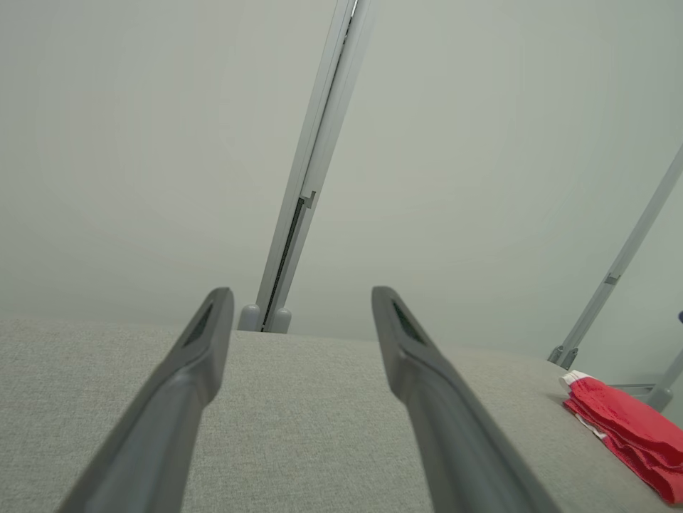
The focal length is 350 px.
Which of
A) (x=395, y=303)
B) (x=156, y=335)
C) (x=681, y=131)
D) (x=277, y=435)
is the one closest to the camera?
(x=395, y=303)

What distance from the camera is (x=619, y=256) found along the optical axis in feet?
3.735

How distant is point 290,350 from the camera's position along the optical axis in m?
0.398

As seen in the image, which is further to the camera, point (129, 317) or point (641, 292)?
point (641, 292)

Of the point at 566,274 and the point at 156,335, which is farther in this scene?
the point at 566,274

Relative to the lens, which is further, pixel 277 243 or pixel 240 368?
pixel 277 243

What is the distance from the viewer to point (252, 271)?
696 millimetres

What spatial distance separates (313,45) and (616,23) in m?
0.706

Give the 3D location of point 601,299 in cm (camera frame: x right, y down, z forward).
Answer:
(83.5, 13.9, 116.6)

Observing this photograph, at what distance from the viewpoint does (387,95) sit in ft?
2.188

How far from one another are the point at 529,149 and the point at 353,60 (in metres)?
0.476

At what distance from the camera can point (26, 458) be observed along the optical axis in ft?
0.586

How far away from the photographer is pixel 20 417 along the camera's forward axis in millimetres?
201

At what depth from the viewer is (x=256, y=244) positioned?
0.678 m

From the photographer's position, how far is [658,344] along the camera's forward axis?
134.3 centimetres

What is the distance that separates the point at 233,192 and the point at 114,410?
45.2cm

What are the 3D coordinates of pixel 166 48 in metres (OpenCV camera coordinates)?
(-0.259, -0.310, 0.503)

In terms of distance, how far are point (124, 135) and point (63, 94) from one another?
0.093 m

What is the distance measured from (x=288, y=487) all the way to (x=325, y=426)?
0.232ft

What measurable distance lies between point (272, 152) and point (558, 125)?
669mm

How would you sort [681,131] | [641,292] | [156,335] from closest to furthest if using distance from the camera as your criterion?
[156,335]
[681,131]
[641,292]

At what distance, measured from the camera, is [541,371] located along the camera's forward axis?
583mm

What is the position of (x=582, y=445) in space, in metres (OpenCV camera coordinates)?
(0.272, 0.214, 0.397)
